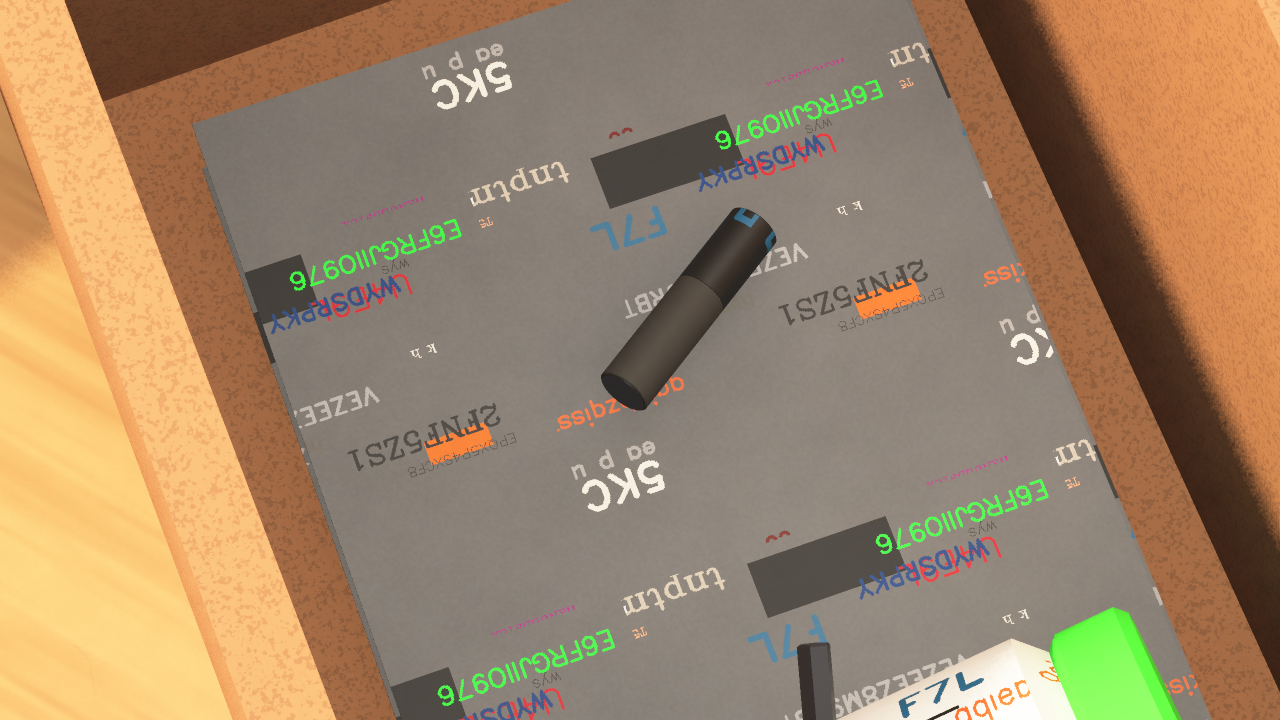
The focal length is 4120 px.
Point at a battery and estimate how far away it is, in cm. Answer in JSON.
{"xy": [688, 309], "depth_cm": 77.1}
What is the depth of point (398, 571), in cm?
76.8
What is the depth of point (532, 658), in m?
0.76
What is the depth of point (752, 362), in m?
0.78
